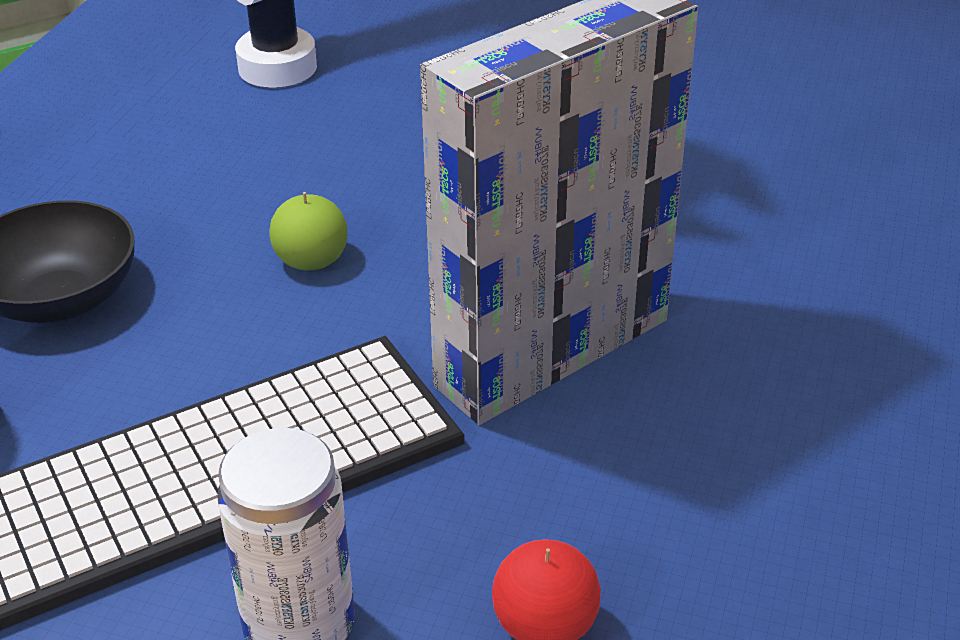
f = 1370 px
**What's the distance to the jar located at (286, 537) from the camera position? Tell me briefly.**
About 78.0 centimetres.

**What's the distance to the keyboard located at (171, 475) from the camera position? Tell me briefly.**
About 96.5 centimetres.

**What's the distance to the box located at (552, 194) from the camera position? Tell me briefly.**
About 94.3 centimetres.

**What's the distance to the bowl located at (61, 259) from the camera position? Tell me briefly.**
About 118.2 centimetres.

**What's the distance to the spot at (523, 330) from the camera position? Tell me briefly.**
About 100.1 centimetres.

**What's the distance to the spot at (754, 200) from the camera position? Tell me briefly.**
About 125.3 centimetres.

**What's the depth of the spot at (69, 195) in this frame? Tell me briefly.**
Estimated at 126.9 centimetres.

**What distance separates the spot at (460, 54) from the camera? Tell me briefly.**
89.0 centimetres or so.

